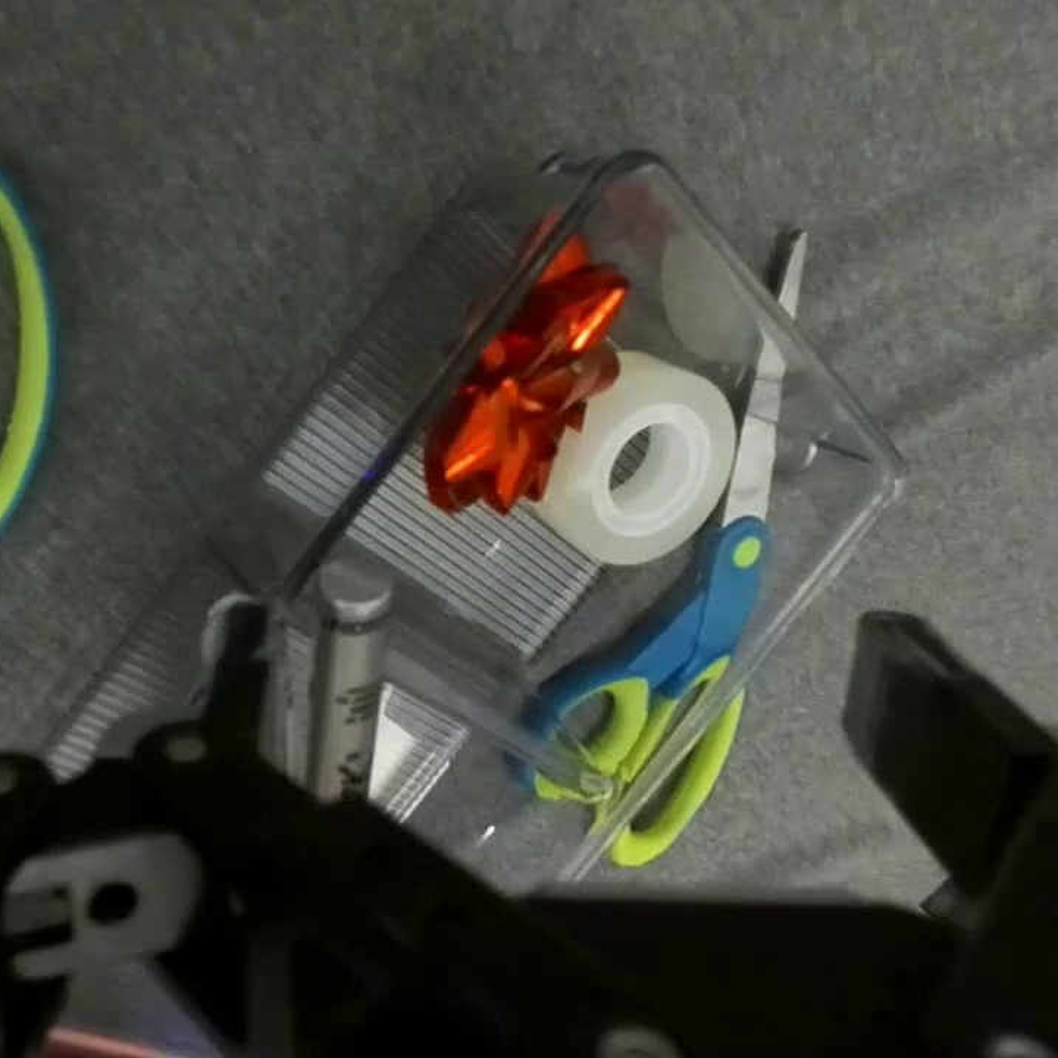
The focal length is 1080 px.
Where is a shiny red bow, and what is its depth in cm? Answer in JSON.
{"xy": [550, 365], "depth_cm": 24.1}
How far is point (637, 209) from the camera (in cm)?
25.2
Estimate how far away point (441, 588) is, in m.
0.295
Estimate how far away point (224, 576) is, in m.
0.267
